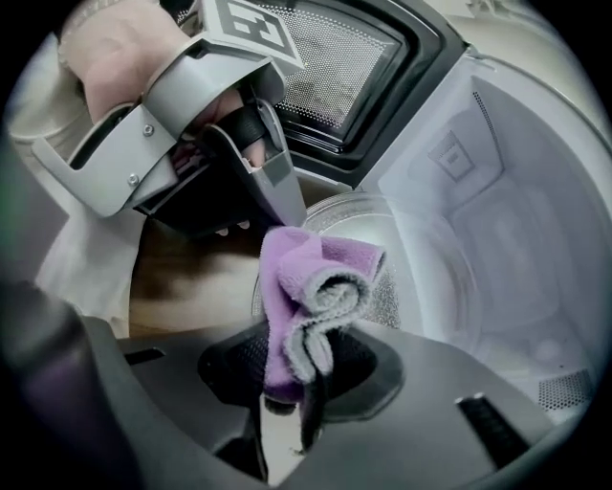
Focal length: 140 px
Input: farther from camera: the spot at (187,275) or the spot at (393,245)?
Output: spot at (393,245)
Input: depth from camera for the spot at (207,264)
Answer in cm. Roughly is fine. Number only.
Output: 12
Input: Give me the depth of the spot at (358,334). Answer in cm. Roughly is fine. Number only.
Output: 7
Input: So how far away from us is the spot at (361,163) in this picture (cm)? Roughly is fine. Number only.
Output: 17
